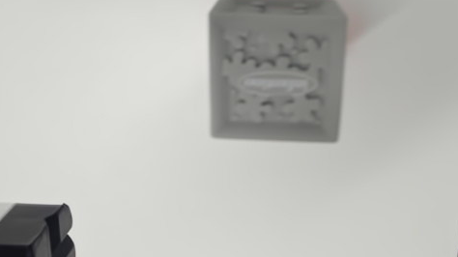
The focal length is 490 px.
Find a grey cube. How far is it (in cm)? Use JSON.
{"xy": [278, 49], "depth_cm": 19.7}
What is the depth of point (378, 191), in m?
0.332
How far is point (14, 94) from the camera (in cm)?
31.5
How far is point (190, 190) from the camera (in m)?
0.334
